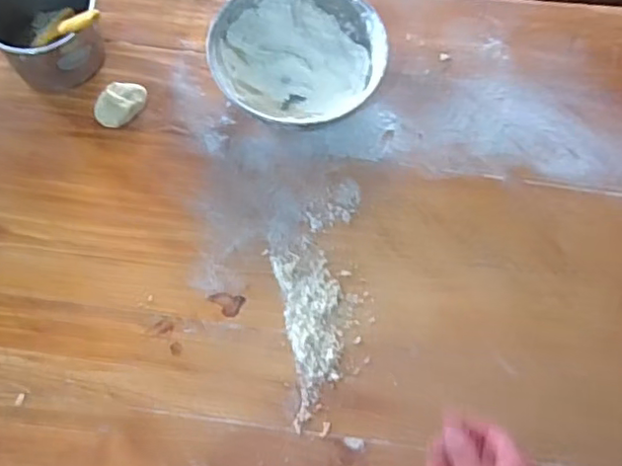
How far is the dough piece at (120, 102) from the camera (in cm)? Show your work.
Opposite edges: (94, 104), (146, 104)
Physical size ≈ 6.3 cm
Size in the image = 146 - 94 = 52 px
Focal length ≈ 600 px
Depth = focal length * physical size / size in the image = 600 * 6.3 / 52 = 72.7 cm
